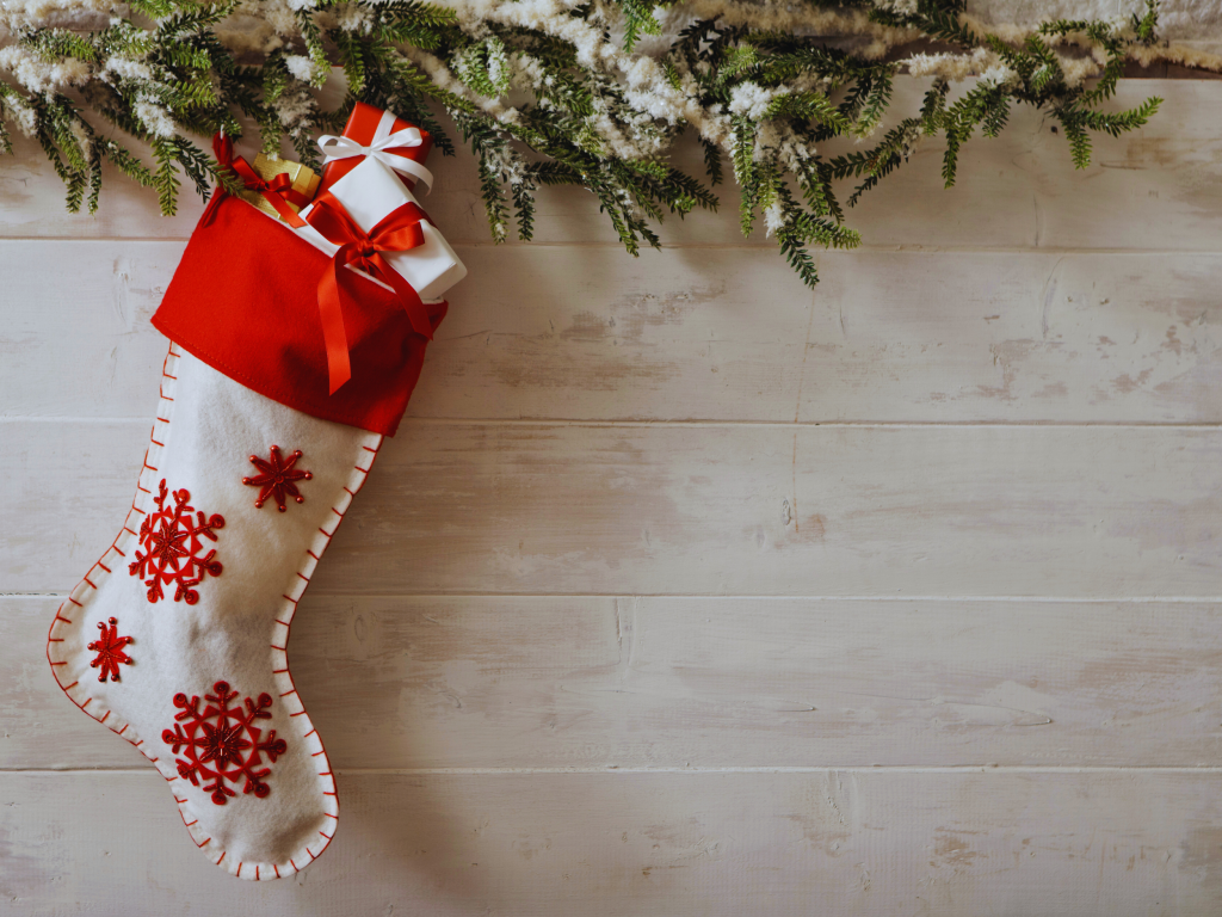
In this image, the depth of the gold wrapped gift is roughly 569mm.
The straight-line distance between the white gift box located at (371, 210) and the gold wrapped gift located at (288, 168) is 70mm.
The range from the camera to the red and white christmas stocking is 564mm.
From the lens, the white gift box located at (371, 210) is about 547mm away.
